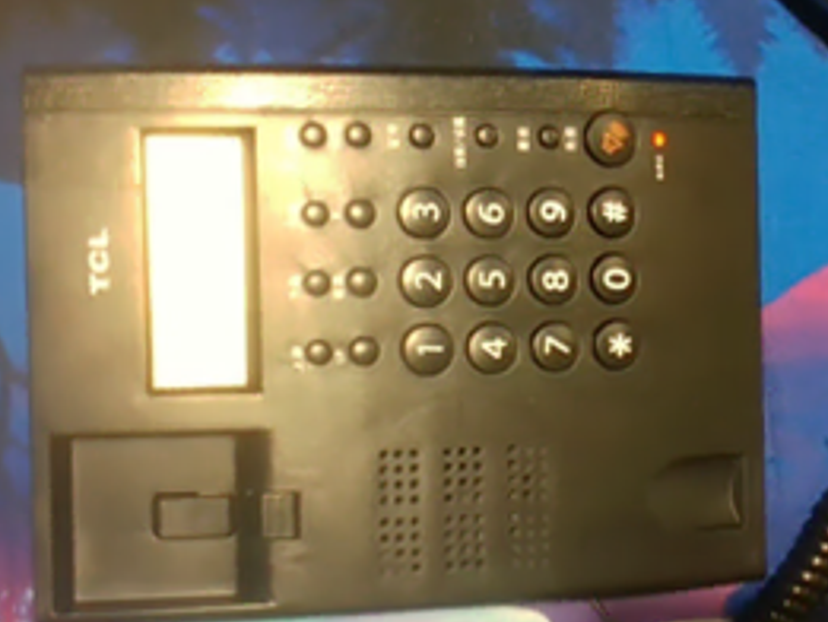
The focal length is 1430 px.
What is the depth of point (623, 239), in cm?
40.0
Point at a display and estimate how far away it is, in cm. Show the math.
Pixel: (195, 258)
Opposite edges: (198, 131), (198, 391)
Size in pixels = 391 − 131 = 260 px
Real size ≈ 6.8 cm
Depth = focal length × real size / size in pixels = 1430 × 6.8 / 260 = 37.4 cm
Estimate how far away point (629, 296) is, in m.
0.399
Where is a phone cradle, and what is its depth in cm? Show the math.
Pixel: (404, 515)
Opposite edges: (33, 348), (759, 330)
Size in pixels = √((759 − 33)² + (348 − 330)²) = 726 px
Real size ≈ 19.7 cm
Depth = focal length × real size / size in pixels = 1430 × 19.7 / 726 = 38.8 cm
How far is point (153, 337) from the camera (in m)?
0.374
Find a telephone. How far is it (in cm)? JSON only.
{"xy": [394, 347], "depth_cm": 38.3}
